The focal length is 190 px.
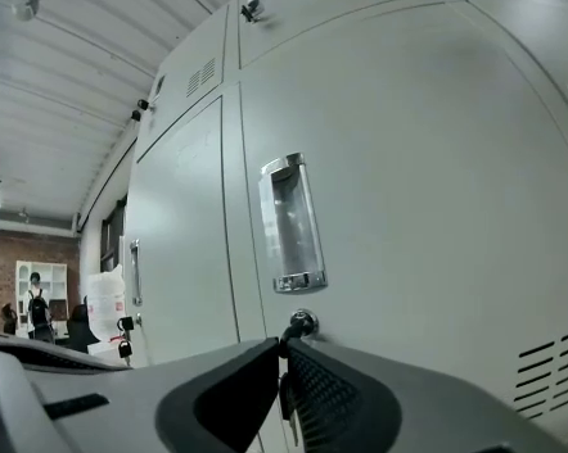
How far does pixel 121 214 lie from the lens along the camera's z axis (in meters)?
2.491

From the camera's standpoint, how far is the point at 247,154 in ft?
0.606

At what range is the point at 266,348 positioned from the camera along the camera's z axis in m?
0.091

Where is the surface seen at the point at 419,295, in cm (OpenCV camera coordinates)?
(8.1, 4.0, 9.7)

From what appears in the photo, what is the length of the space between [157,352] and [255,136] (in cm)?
31.4

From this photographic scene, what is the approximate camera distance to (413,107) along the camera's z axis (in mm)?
117

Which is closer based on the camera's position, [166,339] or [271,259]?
[271,259]

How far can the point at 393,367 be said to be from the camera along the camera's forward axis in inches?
2.35

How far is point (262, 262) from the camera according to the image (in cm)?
15.4

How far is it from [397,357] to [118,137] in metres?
2.861

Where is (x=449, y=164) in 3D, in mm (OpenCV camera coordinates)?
(104, -42, 101)

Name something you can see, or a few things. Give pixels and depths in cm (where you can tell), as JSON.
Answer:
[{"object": "metal handle", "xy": [291, 227], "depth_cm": 14.7}, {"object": "key", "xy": [283, 389]}]

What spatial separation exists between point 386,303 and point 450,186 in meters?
0.083

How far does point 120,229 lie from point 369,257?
134.53 inches

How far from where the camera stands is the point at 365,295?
113 mm

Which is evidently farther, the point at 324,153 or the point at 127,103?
the point at 127,103

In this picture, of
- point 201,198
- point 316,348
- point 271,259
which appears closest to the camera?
point 316,348

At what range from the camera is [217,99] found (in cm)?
23.7
